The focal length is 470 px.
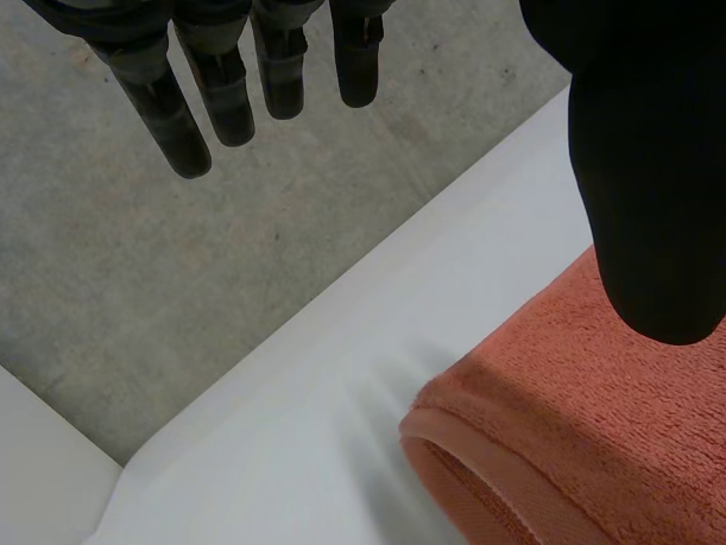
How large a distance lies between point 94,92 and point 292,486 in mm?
524

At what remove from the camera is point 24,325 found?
1.906 feet

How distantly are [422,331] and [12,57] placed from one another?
563 millimetres

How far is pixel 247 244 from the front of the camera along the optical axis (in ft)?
2.092

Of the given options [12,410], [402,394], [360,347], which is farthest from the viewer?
[12,410]

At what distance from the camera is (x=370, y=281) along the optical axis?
1.814ft

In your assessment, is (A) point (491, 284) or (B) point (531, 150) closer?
(A) point (491, 284)

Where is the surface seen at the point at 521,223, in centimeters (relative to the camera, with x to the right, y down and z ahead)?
(13.8, -4.3, 40.6)

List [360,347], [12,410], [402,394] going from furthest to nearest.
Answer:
[12,410] > [360,347] > [402,394]

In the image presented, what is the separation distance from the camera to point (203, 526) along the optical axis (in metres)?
0.337

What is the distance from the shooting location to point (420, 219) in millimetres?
642

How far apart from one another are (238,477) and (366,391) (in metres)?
0.127

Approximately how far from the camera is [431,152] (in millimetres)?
688

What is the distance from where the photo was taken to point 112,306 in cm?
60.4

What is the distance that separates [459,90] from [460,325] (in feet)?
1.552

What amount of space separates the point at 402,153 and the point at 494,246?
1.042ft

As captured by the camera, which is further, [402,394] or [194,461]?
[194,461]

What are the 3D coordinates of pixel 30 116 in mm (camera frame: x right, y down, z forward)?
(-391, -183, 553)

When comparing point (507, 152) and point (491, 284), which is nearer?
point (491, 284)

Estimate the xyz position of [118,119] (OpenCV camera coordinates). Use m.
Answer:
(-0.300, -0.188, 0.577)

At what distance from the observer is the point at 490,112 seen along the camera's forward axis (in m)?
0.703

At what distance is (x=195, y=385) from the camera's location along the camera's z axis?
64.4 cm

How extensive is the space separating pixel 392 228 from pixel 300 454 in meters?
0.414
